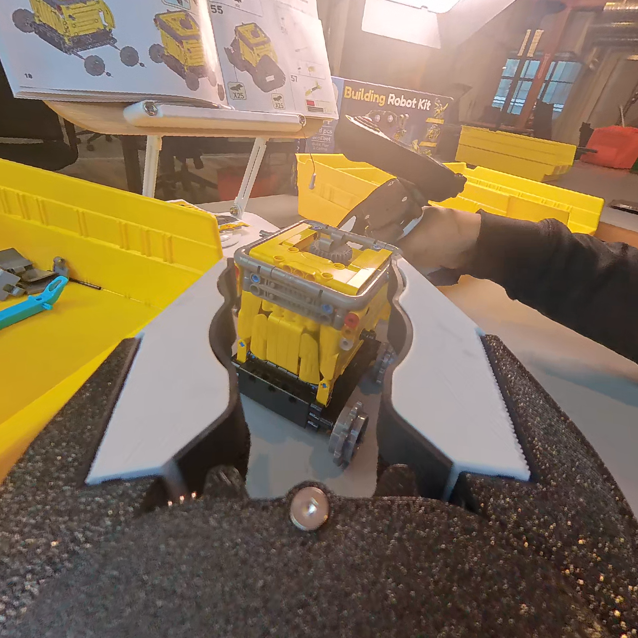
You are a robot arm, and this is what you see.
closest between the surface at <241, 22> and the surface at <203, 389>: The surface at <203, 389>.
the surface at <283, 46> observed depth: 38.5cm.
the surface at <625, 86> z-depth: 462.8cm.
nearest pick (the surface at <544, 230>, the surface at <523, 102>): The surface at <544, 230>.
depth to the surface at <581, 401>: 30.5cm.
